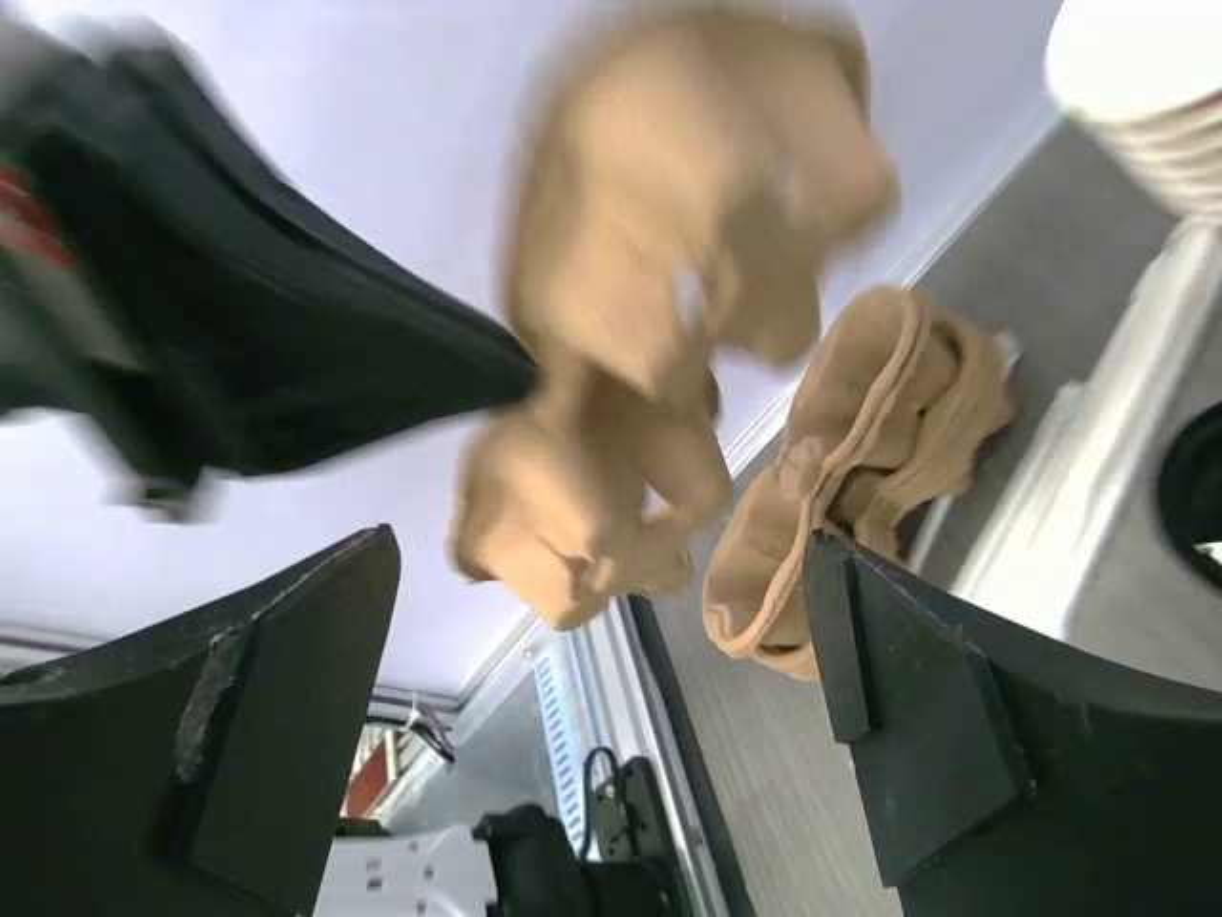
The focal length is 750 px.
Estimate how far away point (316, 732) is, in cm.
11.1
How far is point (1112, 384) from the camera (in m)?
0.361
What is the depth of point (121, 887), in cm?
7.3
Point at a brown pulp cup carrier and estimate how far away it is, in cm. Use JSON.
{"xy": [902, 396], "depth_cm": 35.6}
